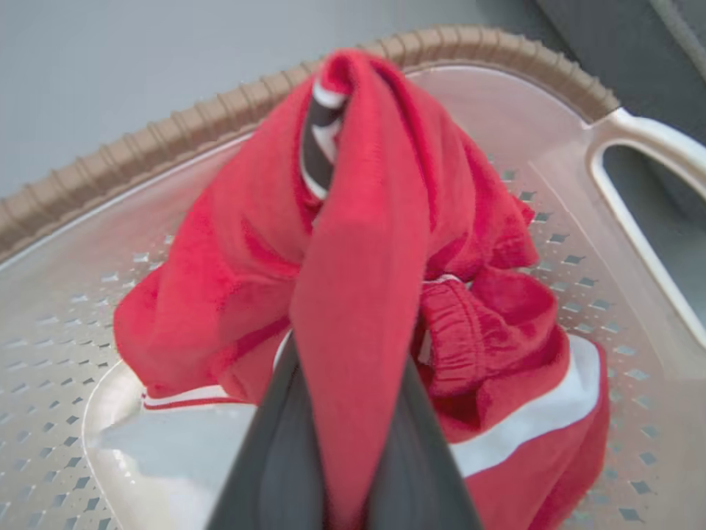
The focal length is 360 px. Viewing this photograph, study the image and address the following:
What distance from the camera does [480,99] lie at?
5.36 inches

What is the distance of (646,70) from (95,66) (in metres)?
0.397

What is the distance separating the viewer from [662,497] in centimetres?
16.6

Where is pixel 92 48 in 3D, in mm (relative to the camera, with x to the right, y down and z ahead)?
(-198, -165, 253)

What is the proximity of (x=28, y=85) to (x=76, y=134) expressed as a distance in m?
0.054

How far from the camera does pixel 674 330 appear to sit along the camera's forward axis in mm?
162

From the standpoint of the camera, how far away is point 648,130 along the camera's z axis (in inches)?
5.05

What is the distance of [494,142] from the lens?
0.156 m

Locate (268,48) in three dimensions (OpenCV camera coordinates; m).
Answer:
(-0.068, -0.177, 0.284)

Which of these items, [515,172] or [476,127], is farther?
[515,172]

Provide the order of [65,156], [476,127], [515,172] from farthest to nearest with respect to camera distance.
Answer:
[65,156], [515,172], [476,127]

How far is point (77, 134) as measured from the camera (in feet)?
0.800

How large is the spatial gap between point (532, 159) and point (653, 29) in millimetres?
165

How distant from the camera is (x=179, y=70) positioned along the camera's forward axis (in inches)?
10.45

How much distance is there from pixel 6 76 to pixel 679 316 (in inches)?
17.10

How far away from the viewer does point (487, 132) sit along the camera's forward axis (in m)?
0.152

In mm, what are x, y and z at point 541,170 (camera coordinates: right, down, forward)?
(85, -42, 163)

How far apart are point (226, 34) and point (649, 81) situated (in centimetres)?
31.5

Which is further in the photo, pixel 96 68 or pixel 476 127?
pixel 96 68

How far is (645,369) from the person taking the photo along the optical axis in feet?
0.592

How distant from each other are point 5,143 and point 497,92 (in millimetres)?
317

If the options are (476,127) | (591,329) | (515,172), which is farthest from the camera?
(591,329)

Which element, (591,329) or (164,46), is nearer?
(591,329)
